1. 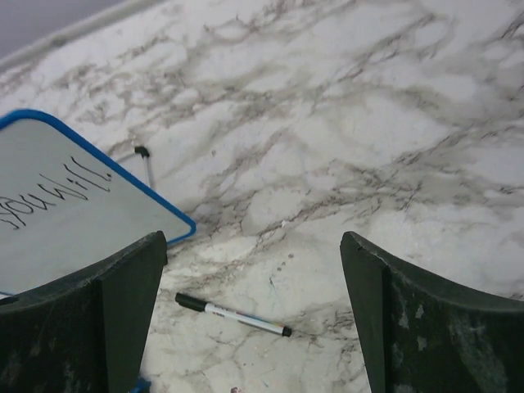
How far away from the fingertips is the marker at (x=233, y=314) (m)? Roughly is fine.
0.24

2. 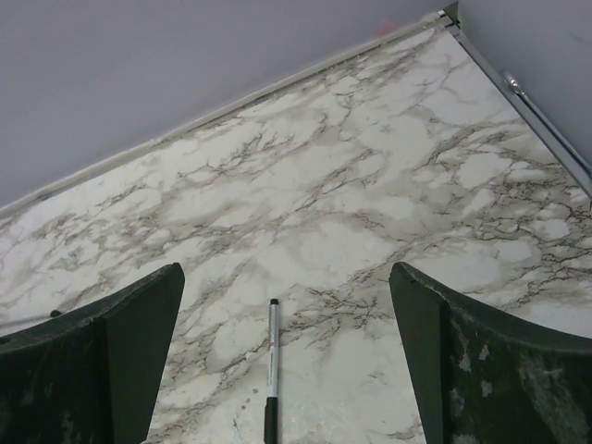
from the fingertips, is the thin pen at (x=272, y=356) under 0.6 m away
Yes

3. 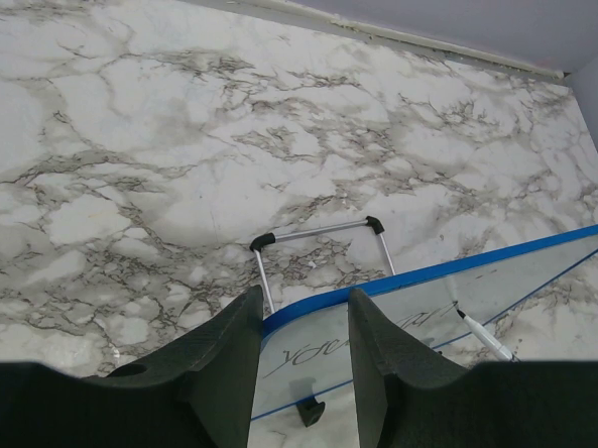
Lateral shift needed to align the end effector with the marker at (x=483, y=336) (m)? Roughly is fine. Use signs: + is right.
0.12

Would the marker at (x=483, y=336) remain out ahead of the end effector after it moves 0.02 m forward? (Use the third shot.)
Yes

